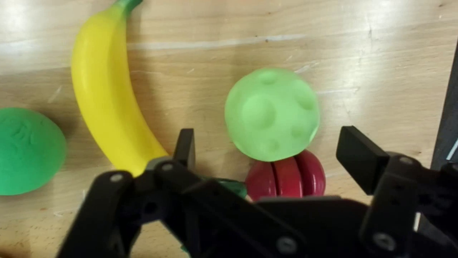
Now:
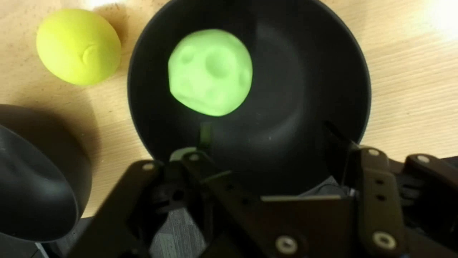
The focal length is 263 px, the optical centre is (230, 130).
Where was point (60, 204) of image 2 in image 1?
out of view
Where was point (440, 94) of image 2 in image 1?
out of view
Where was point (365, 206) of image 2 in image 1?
on the gripper
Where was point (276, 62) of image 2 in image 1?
out of view
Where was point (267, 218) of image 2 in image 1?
on the gripper
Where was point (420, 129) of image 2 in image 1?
out of view
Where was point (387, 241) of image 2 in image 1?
on the gripper
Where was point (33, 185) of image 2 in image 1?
out of view
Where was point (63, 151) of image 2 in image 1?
out of view
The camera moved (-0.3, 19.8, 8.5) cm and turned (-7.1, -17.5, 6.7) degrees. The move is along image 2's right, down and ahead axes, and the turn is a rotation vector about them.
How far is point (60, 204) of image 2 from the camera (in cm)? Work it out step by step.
Match in image 1: out of view, so can't triangulate
Depth ≈ 33.6 cm
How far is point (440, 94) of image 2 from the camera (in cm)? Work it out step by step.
Match in image 1: out of view, so can't triangulate
Depth ≈ 22.0 cm
